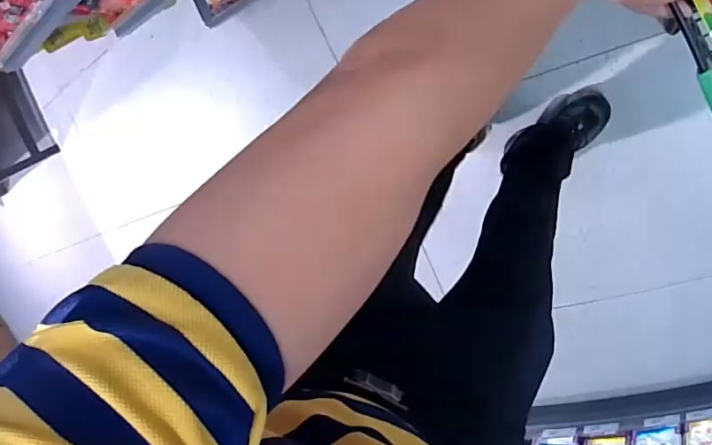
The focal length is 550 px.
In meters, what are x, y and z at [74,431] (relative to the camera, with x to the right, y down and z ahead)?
(-0.075, 0.058, 0.126)

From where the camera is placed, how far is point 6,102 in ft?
6.104

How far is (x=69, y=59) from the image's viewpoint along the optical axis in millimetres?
1629

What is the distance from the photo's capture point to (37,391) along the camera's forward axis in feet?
0.427

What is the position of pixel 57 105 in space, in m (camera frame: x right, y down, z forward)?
(-1.123, -0.428, 1.800)

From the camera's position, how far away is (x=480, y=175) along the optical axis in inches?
45.69

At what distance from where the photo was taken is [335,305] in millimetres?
189

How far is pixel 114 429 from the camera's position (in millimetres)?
129

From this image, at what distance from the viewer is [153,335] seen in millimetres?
144

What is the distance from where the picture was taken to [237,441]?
16.3cm

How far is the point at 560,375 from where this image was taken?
4.303 feet
